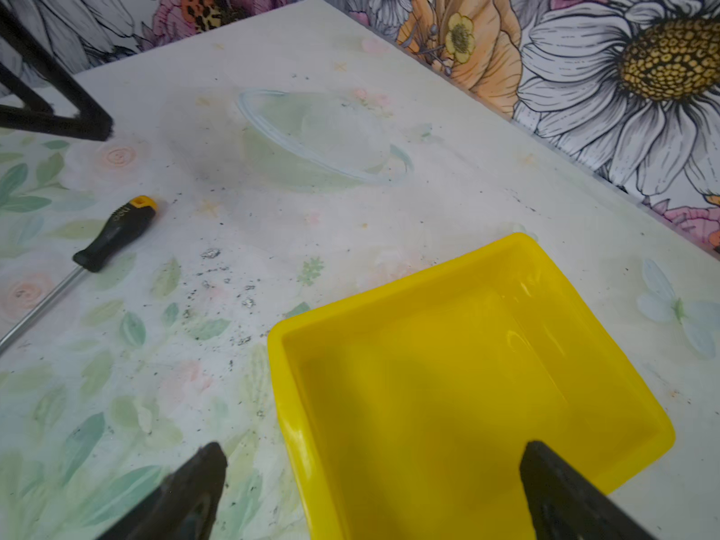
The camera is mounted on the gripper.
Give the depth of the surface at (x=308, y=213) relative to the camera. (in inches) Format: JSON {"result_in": 13.6}
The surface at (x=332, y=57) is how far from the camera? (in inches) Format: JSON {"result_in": 19.5}
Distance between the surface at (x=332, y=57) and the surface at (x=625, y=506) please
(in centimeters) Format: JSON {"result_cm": 62.3}
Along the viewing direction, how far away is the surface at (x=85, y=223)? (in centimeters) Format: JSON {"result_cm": 33.1}
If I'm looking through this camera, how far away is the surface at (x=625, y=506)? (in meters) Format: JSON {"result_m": 0.229}
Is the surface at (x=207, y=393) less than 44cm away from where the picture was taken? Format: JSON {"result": true}
